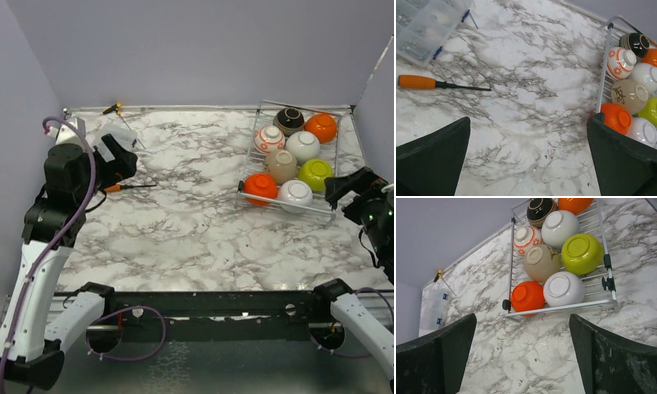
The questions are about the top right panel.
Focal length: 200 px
**Question:** Estimate the straight-line distance from the gripper tips to the screwdriver at (425, 82). Tell me briefly.
**Answer:** Close to 32.6 cm.

